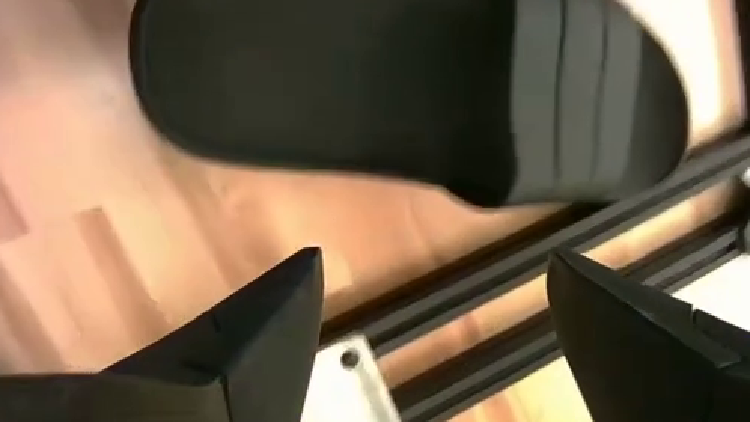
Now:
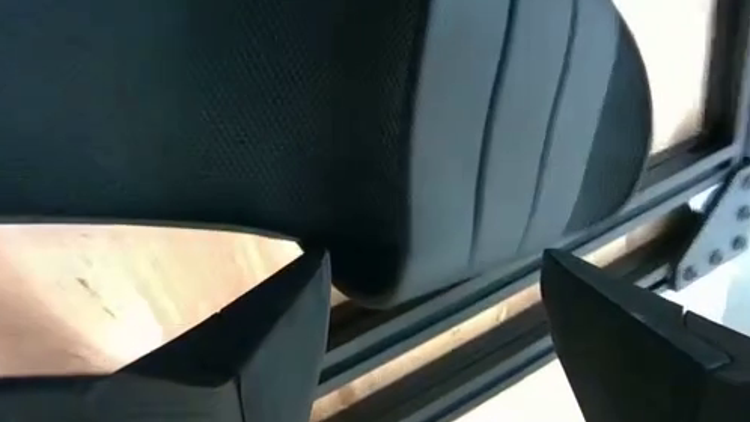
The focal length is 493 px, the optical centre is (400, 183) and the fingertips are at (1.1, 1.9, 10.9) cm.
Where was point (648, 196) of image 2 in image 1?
[700, 168]
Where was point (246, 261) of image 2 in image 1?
[402, 217]
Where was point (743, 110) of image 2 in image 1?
out of view
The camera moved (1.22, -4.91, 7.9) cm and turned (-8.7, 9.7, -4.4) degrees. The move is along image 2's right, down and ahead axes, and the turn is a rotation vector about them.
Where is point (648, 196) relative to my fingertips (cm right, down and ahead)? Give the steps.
Same point in image 1: (700, 168)
Lens distortion: small
Corrected for the turn = (700, 168) rotated by (8.7, -9.7, 4.4) degrees = (601, 115)
Shift in y = 115 - 196 = -81 px
Pixels from centre = 115 - 183 = -68 px
Depth = (focal length * move down - pixels from centre * move ahead) / shift = (493 * (-4.91) - (-68) * 7.9) / (-81) = (-2420.63 - (-537.2)) / (-81) = -1883.43 / (-81) = 23.3 cm
Right of the camera = (x - centre x) * depth / focal length = (648 - 400) * 23.3 / 493 = 11.7 cm
Down from the camera = (y - centre y) * depth / focal length = (196 - 183) * 23.3 / 493 = 0.6 cm
Offset = (right, down, depth) - fingertips = (11.7, 0.6, 23.3) - (1.1, 1.9, 10.9) = (10.6, -1.3, 12.4) cm
Would the fingertips close on that exact spot? no
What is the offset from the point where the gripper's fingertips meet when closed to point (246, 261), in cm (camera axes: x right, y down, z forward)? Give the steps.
Same point in image 1: (402, 217)
Lens distortion: small
Corrected for the turn = (402, 217) rotated by (8.7, -9.7, 4.4) degrees = (318, 139)
Shift in y = 139 - 261 = -122 px
Pixels from centre = 139 - 183 = -44 px
Depth = (focal length * move down - pixels from centre * move ahead) / shift = (493 * (-4.91) - (-44) * 7.9) / (-122) = (-2420.63 - (-347.6)) / (-122) = -2073.03 / (-122) = 17.0 cm
Right of the camera = (x - centre x) * depth / focal length = (246 - 400) * 17.0 / 493 = -5.3 cm
Down from the camera = (y - centre y) * depth / focal length = (261 - 183) * 17.0 / 493 = 2.7 cm
Offset = (right, down, depth) - fingertips = (-5.3, 2.7, 17.0) - (1.1, 1.9, 10.9) = (-6.4, 0.8, 6.1) cm
Would the fingertips close on that exact spot? no
